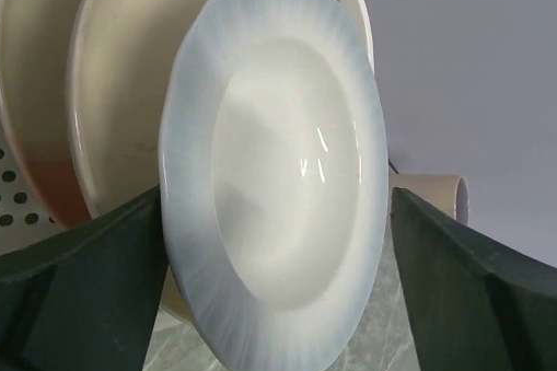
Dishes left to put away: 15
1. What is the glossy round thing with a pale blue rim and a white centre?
A plate or shallow bowl
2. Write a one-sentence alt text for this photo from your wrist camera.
A shiny piece of tableware with a pale blue rim sits between two dark gripper fingers, with cream dishes behind it.
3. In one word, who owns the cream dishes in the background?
Unknown
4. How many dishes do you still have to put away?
15 dishes
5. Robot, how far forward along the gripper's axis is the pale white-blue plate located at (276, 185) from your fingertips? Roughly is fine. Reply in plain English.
Something like 4cm.
